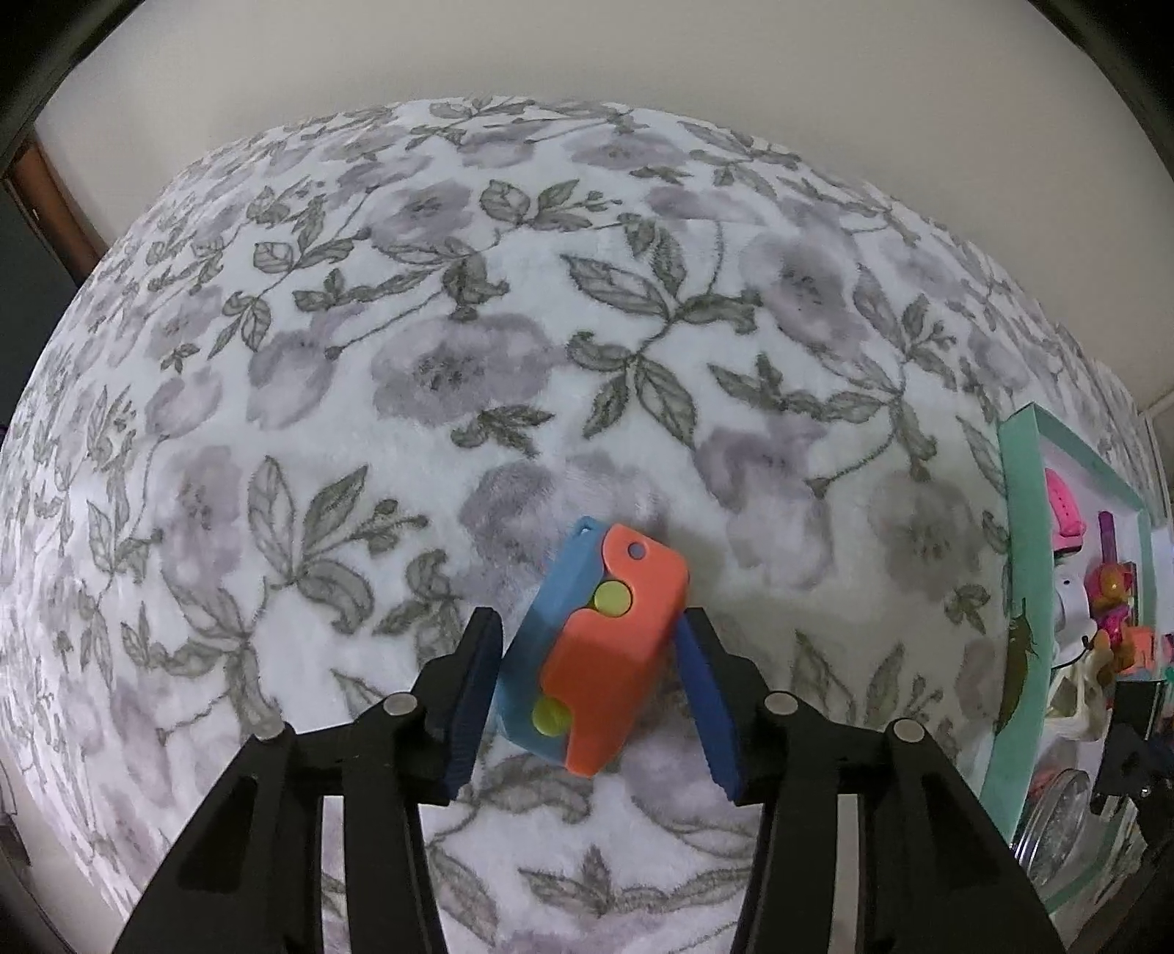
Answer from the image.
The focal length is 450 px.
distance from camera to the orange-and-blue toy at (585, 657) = 112 millimetres.
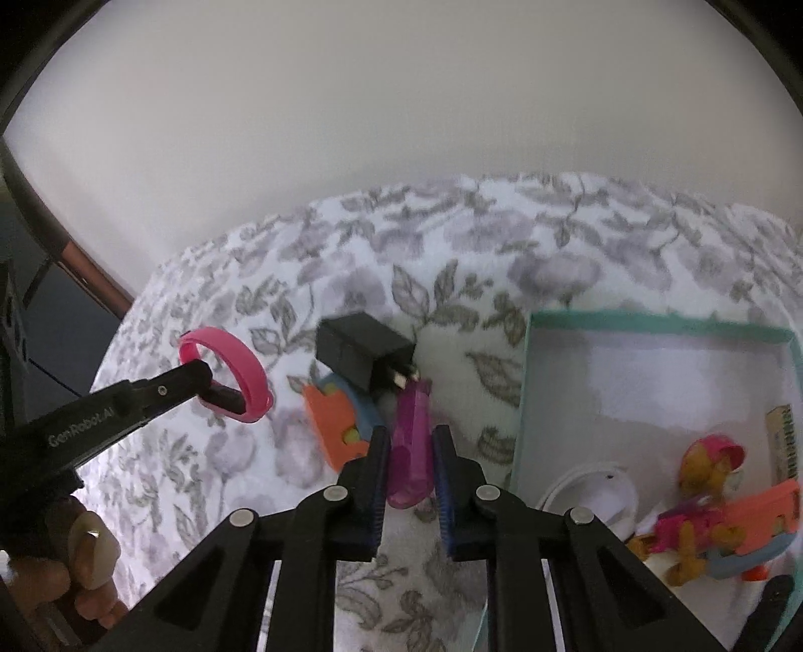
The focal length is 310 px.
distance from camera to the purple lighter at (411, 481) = 107 millimetres.
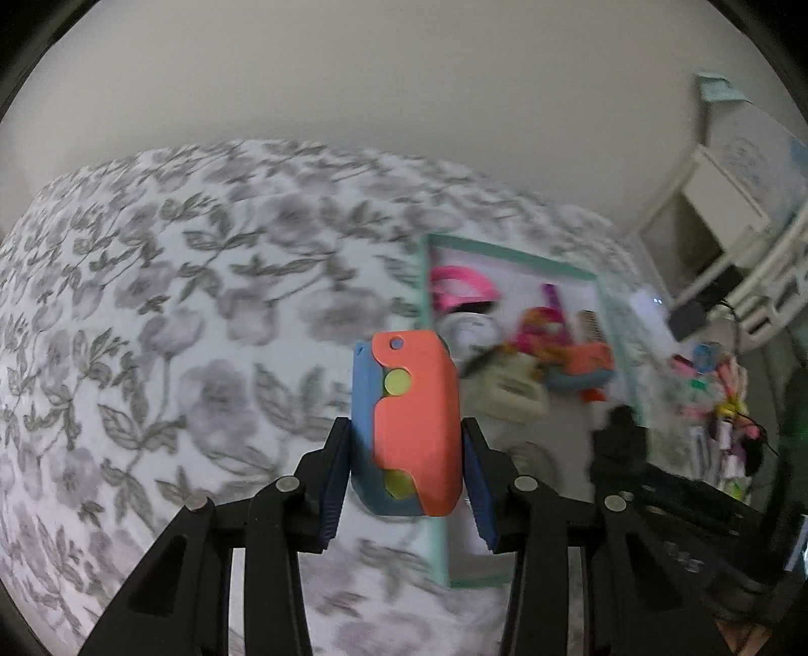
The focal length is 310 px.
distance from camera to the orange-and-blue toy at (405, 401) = 108 millimetres.
